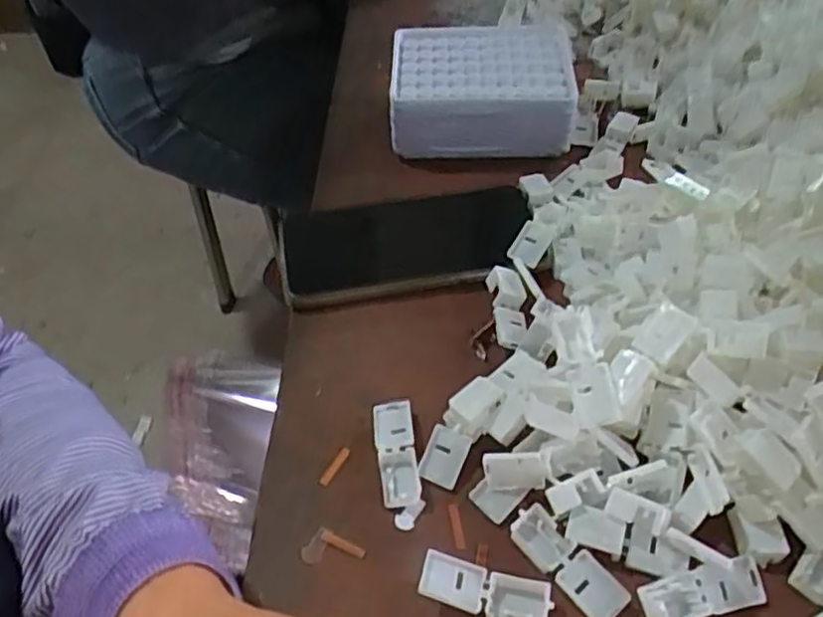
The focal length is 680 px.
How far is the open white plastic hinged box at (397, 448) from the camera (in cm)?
34.3
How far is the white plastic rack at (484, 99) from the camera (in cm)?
51.8
